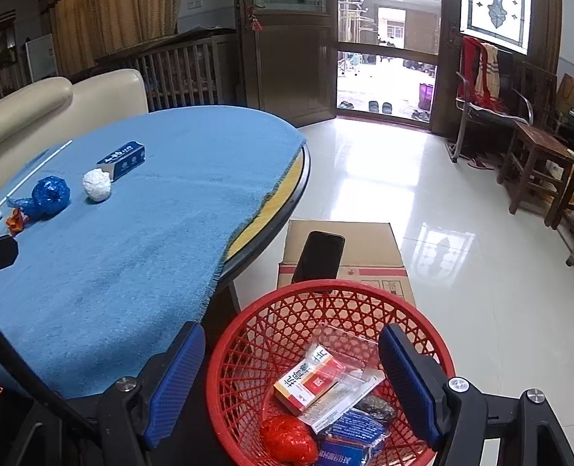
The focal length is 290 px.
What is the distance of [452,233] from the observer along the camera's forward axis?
1.248m

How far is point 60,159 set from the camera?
2.012ft

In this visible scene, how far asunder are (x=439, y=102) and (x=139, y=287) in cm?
269.4

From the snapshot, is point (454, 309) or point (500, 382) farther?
point (454, 309)

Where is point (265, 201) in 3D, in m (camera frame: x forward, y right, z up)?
(0.371, -0.027, 0.041)

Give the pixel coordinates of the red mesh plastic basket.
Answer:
[256, 342]

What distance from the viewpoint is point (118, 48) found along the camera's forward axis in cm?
254.5

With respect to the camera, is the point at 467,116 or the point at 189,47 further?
the point at 189,47

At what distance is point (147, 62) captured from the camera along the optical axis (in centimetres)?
198.4

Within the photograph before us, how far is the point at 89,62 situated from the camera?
8.975ft

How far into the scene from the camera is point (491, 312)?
0.880 meters

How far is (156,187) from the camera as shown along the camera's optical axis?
42.2cm

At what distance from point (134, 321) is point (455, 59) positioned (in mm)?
2679

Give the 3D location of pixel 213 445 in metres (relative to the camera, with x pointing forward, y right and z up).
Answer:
(0.200, -0.066, -0.185)

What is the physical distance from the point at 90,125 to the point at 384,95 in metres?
2.755

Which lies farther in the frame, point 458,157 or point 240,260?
point 458,157

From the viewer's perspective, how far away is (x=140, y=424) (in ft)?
0.193

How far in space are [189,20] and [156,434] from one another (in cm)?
326.4
